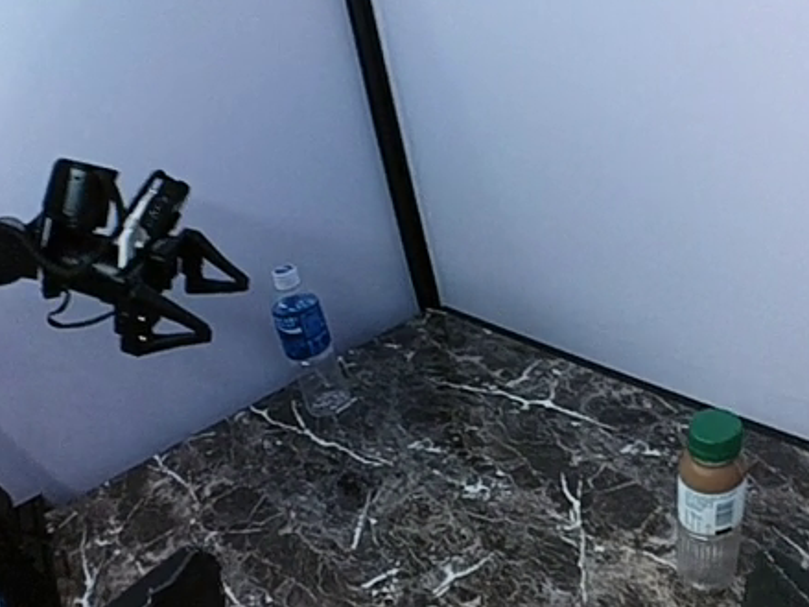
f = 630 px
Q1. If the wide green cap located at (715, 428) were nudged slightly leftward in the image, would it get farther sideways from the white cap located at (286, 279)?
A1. no

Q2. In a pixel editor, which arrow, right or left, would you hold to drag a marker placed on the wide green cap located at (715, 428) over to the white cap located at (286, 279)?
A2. left

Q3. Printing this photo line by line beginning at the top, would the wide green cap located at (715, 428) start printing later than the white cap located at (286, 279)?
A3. yes

